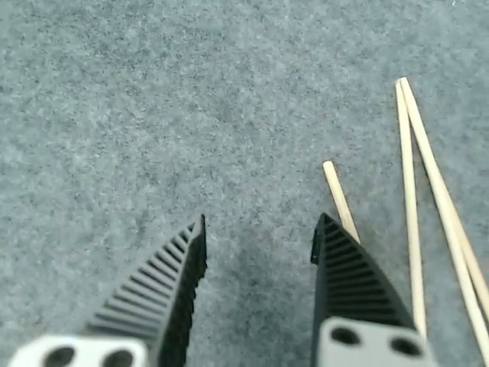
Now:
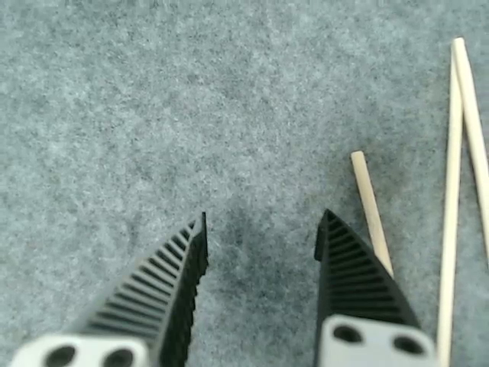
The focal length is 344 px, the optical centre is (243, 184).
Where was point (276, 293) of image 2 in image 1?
[266, 282]
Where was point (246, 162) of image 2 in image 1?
[237, 170]
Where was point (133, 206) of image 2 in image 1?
[141, 205]
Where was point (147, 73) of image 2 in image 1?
[156, 103]
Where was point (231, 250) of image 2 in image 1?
[226, 243]
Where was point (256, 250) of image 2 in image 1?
[247, 243]
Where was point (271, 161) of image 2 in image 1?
[258, 170]
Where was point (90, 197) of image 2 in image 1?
[105, 197]
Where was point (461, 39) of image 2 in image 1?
[405, 78]
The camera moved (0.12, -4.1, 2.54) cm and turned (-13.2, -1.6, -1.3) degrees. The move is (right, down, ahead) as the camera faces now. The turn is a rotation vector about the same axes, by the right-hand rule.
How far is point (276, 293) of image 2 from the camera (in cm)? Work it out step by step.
Same point in image 1: (266, 282)
Lens distortion: small
Without the rotation = (266, 282) rotated by (13.2, 1.6, 1.3) degrees = (273, 201)
Shift in y = 201 − 293 = -92 px
Pixels from centre = 201 − 184 = 17 px
Depth = (focal length × move down − pixels from centre × move ahead) / shift = (344 × (-4.1) − 17 × 2.54) / (-92) = (-1410.4 − 43.18) / (-92) = -1453.58 / (-92) = 15.8 cm
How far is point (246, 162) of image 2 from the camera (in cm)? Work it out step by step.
Same point in image 1: (237, 170)
Lens distortion: small
Without the rotation = (237, 170) rotated by (13.2, 1.6, 1.3) degrees = (248, 88)
Shift in y = 88 − 162 = -74 px
Pixels from centre = 88 − 184 = -96 px
Depth = (focal length × move down − pixels from centre × move ahead) / shift = (344 × (-4.1) − (-96) × 2.54) / (-74) = (-1410.4 − (-243.84)) / (-74) = -1166.56 / (-74) = 15.8 cm
